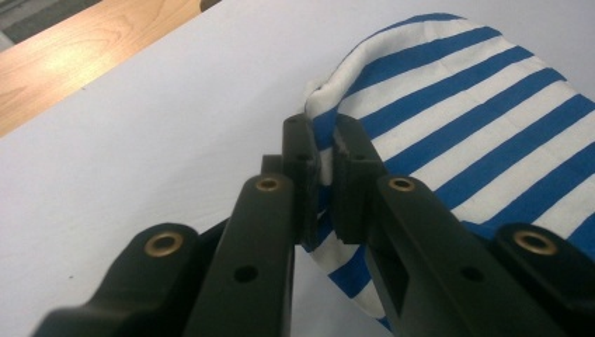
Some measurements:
**What is the distance between the camera and point column 563, row 72, in centimeters? Just the number.**
23.9

**Note to self: check how much farther point column 555, row 54 is from the camera than point column 490, row 100. Answer in centimeters. Just the number.**
12.9

**What is the distance between the camera and point column 56, row 186, in centimeters? Just the number.**
17.4

**How far back from the lens is point column 83, row 63, in centimeters? Just the number.**
24.0

**Tell me the distance from the viewpoint to point column 201, row 197. Answer in centimeters. Just the number.**
17.5

**7.4 centimetres — is point column 430, row 93 closer than that to the camera? (Y/N)**
N

